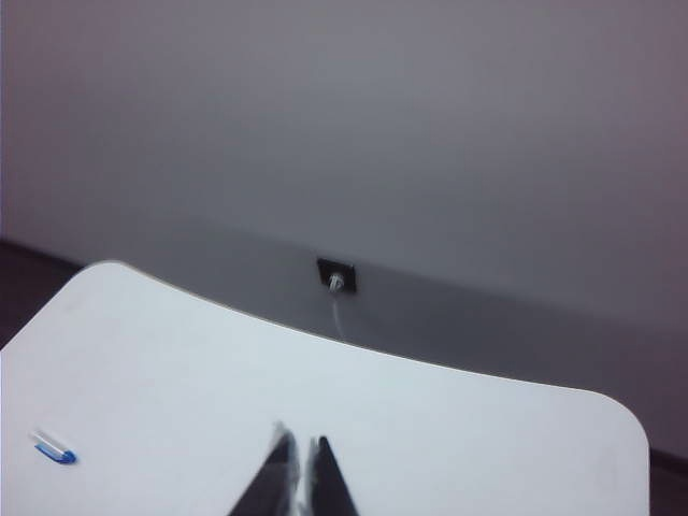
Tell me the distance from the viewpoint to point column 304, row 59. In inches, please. 28.9 inches
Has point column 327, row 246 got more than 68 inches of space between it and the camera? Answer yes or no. no
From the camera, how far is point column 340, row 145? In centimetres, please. 81.4 centimetres
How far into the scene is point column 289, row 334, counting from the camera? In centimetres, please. 59.6 centimetres
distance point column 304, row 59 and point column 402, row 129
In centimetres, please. 17.9 centimetres
